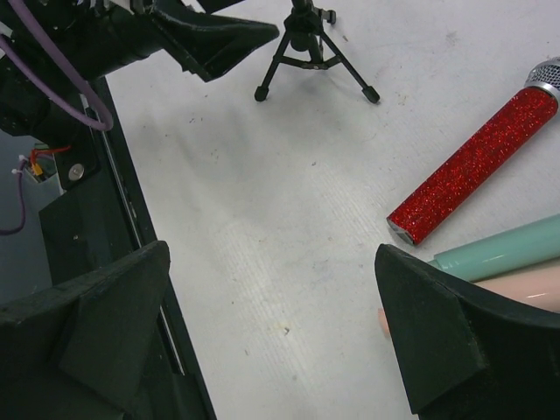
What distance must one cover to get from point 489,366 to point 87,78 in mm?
404

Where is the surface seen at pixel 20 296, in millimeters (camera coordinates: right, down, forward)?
(-366, 124, 483)

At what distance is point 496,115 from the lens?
33.1cm

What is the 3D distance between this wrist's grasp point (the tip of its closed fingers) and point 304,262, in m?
0.230

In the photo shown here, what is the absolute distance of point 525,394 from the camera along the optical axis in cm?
6.3

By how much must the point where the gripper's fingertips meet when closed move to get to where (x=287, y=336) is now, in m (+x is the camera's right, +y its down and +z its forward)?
(0.012, 0.113, 0.204)

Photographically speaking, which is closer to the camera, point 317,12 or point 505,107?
point 505,107

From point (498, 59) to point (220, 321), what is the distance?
0.425m

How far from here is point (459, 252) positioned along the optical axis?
305mm

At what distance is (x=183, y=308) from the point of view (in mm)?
401

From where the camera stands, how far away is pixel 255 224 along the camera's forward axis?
40.6cm

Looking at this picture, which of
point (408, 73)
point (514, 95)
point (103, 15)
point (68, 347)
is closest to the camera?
point (68, 347)

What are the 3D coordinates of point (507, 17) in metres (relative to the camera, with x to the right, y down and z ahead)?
(0.265, -0.220, 0.392)

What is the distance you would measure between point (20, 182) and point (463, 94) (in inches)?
25.97

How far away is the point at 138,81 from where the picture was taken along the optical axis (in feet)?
1.832

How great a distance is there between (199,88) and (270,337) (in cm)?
36.3

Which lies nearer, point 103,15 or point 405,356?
point 405,356

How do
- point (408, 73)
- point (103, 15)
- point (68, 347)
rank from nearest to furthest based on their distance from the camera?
point (68, 347)
point (103, 15)
point (408, 73)

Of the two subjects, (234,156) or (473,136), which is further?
(234,156)

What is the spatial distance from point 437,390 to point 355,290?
0.259 meters

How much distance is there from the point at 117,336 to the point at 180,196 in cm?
36.7

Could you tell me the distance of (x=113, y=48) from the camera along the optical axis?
1.054 feet

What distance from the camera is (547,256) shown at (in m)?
0.283

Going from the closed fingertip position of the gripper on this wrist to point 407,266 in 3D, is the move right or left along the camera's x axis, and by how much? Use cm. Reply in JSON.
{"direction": "right", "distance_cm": 4.6}

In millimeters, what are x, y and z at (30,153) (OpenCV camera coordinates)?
(-427, -95, 587)

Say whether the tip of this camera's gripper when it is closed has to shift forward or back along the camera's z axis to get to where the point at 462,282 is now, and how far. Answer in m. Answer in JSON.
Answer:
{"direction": "back", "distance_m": 0.049}

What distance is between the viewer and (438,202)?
1.043 ft
